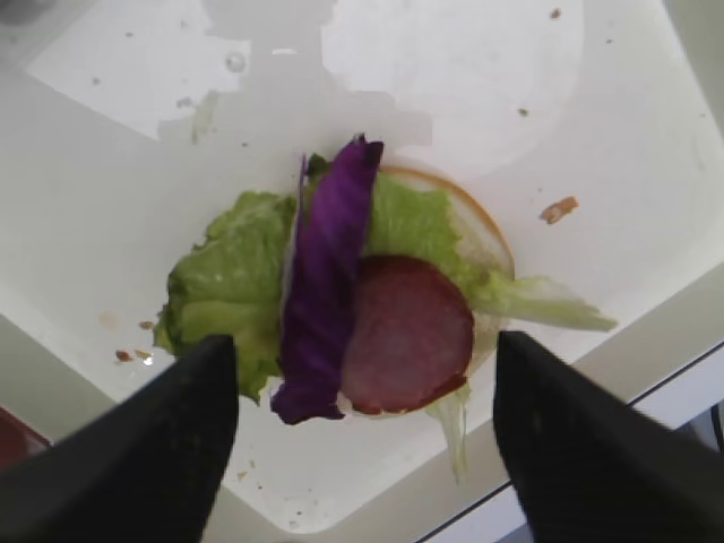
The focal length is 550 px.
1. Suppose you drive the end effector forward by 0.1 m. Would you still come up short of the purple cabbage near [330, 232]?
no
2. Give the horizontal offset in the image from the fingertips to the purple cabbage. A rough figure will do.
0.01 m to the left
